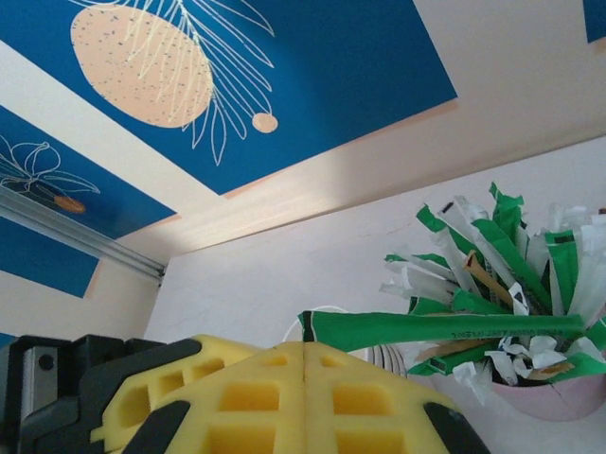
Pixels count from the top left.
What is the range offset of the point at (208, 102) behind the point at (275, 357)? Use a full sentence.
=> The front-to-back separation from the point at (275, 357) back to the point at (208, 102) is 40.4cm.
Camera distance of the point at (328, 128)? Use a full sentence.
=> The camera sees the point at (328, 128) at a depth of 49.8cm.
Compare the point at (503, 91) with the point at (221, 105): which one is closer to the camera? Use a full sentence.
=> Checking the point at (503, 91) against the point at (221, 105), the one with less depth is the point at (503, 91).
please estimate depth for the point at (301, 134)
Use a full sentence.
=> As far as I can tell, the point at (301, 134) is 51.4cm from the camera.
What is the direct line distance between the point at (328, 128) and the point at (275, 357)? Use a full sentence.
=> In the real scene, the point at (328, 128) and the point at (275, 357) are separated by 44.8cm, point to point.
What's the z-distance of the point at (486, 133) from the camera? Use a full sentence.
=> Along the camera's viewing axis, the point at (486, 133) is 47.3cm out.
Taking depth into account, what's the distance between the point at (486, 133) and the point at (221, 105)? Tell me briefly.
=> Straight-line distance, the point at (486, 133) to the point at (221, 105): 34.4cm.
